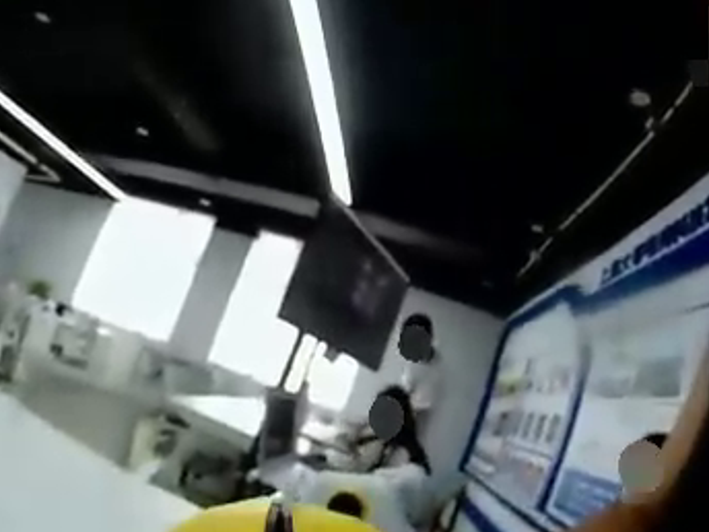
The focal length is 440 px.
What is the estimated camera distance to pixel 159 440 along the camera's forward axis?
2.154 metres

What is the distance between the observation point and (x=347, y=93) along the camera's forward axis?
101.36 inches

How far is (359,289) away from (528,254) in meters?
3.071

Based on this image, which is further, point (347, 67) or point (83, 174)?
point (83, 174)

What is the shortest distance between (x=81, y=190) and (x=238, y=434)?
480.4cm

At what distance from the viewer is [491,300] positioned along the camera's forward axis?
4.788 meters

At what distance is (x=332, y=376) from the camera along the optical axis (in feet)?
14.870

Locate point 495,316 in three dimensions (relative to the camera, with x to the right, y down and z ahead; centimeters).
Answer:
(163.0, 55.0, 481.2)

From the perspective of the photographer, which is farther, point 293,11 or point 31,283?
point 31,283

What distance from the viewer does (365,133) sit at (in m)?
2.923

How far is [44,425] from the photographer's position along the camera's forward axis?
2.989 feet

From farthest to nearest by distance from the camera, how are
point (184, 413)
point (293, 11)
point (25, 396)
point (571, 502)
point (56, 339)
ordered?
point (56, 339) > point (184, 413) > point (571, 502) > point (293, 11) > point (25, 396)

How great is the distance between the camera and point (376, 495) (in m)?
0.236

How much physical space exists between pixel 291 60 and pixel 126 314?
12.559 ft

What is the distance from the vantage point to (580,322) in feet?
9.184

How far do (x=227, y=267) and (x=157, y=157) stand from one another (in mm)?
1583

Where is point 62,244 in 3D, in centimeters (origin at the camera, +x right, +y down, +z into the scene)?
(-383.3, -35.6, 487.0)

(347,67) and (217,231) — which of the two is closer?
(347,67)

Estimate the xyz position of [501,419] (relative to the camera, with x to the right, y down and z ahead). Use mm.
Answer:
(1359, 1328, 3594)

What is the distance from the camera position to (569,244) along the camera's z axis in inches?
128.62

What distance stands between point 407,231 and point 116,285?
3566 mm

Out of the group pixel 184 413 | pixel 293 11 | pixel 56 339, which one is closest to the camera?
pixel 293 11

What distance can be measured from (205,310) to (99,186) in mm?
2183
